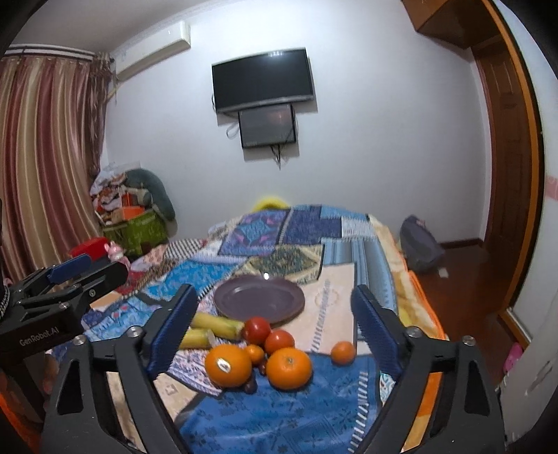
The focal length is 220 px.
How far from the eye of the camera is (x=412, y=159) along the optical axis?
137.2cm

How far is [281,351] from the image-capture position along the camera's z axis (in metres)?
0.272

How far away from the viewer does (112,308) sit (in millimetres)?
412

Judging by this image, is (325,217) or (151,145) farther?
(151,145)

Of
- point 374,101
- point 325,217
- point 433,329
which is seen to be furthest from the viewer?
point 374,101

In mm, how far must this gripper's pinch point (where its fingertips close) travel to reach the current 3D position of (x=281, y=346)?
219

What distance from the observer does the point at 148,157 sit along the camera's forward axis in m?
1.674

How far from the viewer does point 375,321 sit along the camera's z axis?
0.084 metres

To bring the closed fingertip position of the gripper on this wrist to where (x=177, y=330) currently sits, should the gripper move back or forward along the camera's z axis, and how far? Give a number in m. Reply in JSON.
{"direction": "back", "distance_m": 0.045}

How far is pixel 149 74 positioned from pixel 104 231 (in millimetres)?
1521

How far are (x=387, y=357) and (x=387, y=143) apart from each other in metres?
1.705

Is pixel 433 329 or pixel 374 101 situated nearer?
pixel 433 329

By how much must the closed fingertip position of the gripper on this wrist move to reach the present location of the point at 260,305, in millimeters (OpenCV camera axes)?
(-28, 120, 315)

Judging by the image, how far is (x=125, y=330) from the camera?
35.8 centimetres

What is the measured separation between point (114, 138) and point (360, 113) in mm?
2331

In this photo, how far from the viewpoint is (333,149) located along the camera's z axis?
4.799ft

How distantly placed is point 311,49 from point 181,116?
1.197 metres

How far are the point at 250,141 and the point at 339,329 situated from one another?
4.636 ft

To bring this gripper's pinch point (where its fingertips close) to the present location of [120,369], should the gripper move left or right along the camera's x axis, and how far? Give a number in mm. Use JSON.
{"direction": "left", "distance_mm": 54}

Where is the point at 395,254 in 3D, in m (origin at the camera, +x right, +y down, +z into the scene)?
(0.418, 0.078, 0.649)

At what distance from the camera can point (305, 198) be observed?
1.624 m

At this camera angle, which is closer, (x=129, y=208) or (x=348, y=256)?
(x=348, y=256)

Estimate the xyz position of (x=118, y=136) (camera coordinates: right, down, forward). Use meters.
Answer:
(-1.593, -0.978, 1.638)

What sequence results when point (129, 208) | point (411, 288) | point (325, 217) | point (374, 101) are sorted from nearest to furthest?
1. point (411, 288)
2. point (325, 217)
3. point (374, 101)
4. point (129, 208)

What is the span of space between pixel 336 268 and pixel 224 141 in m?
1.391

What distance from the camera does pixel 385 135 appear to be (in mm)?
1353

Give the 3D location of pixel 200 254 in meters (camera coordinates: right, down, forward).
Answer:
(-0.264, 0.082, 0.750)
